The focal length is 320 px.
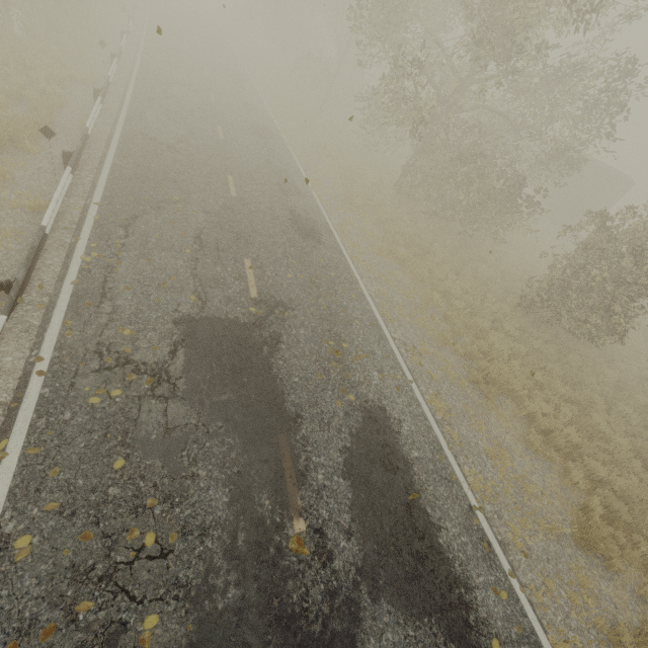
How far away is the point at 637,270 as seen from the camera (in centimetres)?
1005

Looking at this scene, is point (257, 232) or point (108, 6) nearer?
point (257, 232)

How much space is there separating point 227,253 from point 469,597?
28.2 ft

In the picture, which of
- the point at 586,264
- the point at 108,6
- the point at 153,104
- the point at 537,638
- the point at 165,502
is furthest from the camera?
the point at 108,6

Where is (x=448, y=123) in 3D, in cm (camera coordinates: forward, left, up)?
(1408, -539, 873)

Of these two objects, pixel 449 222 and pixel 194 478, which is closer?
pixel 194 478

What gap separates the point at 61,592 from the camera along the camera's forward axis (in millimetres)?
3545

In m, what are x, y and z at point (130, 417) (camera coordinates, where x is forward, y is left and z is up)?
(5.00, 2.99, -1.45)

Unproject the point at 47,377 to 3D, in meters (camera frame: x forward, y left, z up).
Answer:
(5.03, 4.30, -0.83)

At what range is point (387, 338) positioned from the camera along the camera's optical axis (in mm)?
8836

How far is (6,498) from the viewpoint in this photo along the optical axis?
3.93 metres

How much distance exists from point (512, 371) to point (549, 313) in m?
3.83

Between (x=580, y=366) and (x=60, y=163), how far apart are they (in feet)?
60.6

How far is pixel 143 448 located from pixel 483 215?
15.4 m

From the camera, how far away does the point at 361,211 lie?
14992 mm

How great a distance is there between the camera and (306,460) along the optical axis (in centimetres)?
551

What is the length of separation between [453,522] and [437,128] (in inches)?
626

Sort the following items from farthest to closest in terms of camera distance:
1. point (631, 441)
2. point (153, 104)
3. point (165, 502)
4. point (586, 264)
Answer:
point (153, 104) > point (586, 264) > point (631, 441) > point (165, 502)

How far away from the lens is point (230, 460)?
5070mm

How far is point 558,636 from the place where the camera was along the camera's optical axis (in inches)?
209

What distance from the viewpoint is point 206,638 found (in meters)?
3.67

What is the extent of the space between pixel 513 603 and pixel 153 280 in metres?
8.93

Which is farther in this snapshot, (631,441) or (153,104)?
(153,104)
